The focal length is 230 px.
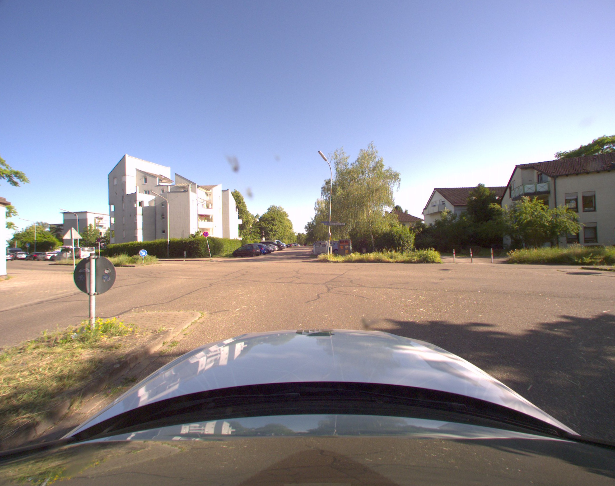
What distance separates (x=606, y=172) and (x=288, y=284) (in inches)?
1181

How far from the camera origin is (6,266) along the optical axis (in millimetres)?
11735

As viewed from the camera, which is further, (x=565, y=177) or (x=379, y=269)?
(x=565, y=177)

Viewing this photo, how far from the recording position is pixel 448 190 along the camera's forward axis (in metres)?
40.5

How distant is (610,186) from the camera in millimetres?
20059

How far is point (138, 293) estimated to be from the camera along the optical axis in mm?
7976

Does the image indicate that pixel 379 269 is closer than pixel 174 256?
Yes

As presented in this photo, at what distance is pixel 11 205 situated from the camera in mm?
11968

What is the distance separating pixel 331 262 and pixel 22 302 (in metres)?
15.8

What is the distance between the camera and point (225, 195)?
6114cm

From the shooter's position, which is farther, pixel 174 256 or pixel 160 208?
pixel 160 208

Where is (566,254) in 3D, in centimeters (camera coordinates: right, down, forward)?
(1531, 79, 1383)

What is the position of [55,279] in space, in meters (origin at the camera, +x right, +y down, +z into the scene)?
(-13.74, 2.00, 12.32)

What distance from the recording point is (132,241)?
1737 inches

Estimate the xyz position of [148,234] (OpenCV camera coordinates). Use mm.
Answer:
(-32311, -1491, 45444)

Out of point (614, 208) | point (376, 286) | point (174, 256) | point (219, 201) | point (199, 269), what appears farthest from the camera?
point (219, 201)

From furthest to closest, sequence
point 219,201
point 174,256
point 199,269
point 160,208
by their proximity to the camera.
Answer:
point 219,201 > point 160,208 > point 174,256 > point 199,269

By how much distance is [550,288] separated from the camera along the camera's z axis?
686cm

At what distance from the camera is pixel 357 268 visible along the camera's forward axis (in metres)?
13.5

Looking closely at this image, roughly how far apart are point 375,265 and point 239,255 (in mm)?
18769

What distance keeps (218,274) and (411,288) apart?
9.78m

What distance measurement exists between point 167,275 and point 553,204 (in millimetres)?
32535

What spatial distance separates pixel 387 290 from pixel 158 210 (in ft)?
171
